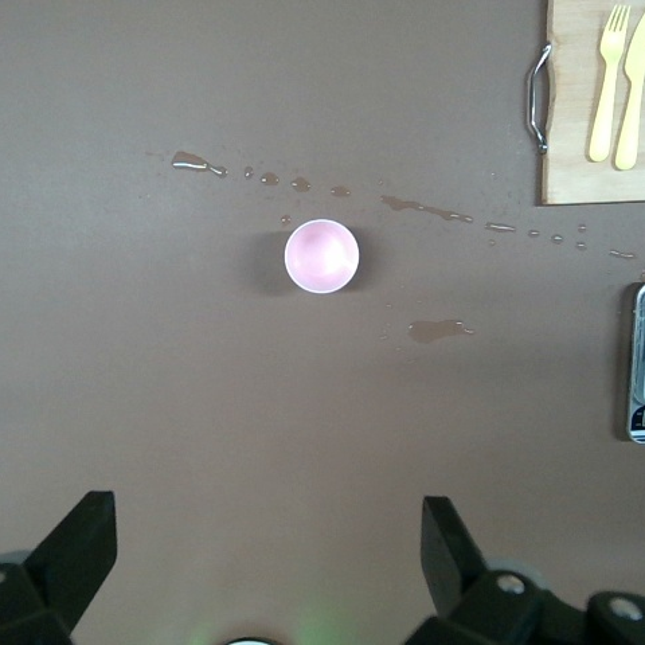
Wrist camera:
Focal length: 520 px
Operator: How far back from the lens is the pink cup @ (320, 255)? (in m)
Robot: 0.608 m
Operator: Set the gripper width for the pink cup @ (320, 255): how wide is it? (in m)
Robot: 0.080 m
